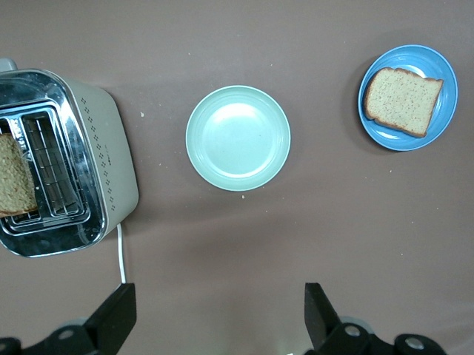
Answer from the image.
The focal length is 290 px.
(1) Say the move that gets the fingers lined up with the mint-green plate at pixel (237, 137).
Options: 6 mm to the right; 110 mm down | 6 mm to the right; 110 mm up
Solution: 6 mm to the right; 110 mm up
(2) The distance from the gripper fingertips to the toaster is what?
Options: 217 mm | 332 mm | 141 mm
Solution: 332 mm
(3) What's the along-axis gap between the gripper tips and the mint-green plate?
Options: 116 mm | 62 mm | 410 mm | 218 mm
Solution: 410 mm
